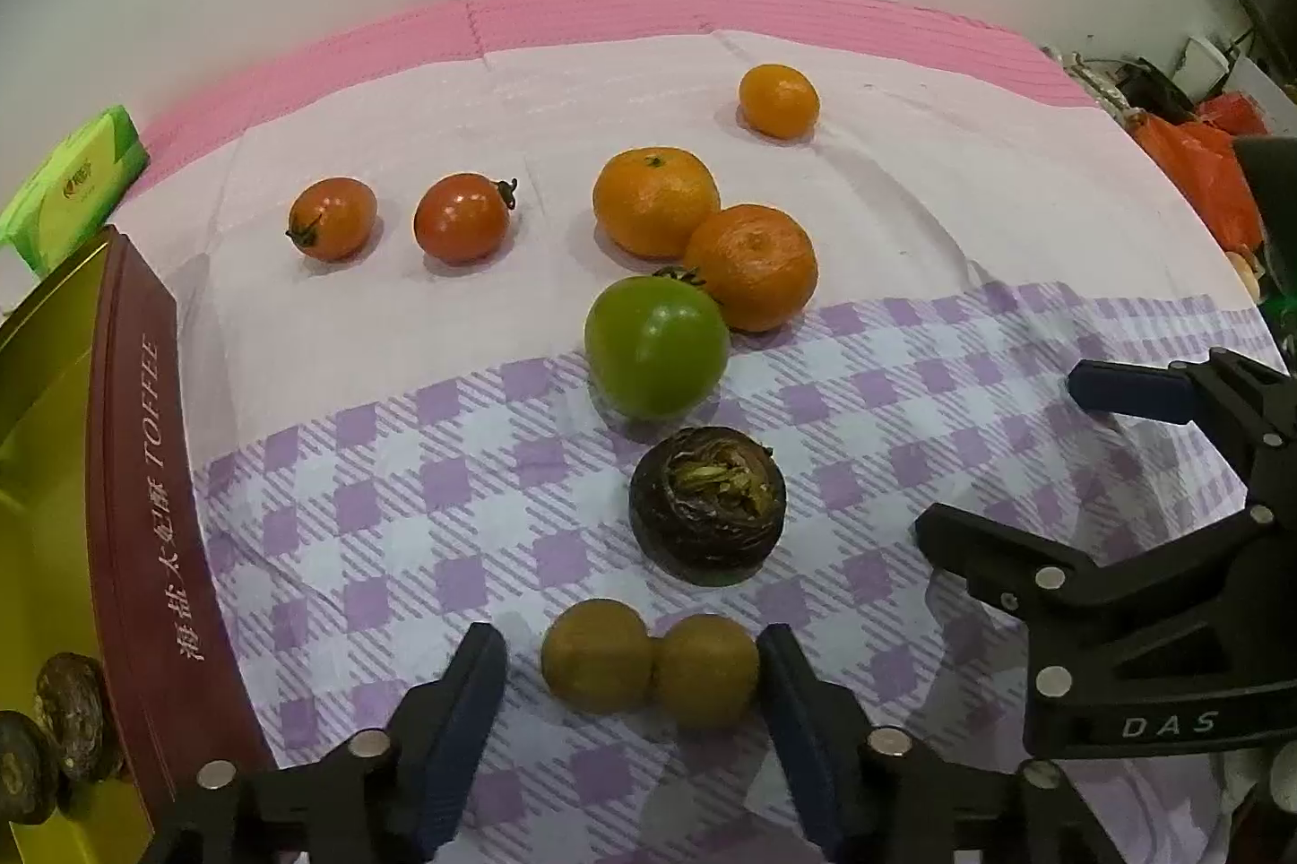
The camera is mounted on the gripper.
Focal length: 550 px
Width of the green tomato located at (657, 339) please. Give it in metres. 0.034 m
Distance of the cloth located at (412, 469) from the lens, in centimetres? 13.9 cm
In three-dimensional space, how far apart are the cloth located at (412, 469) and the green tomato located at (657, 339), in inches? 2.8 in
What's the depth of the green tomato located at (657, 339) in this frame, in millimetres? 121 mm
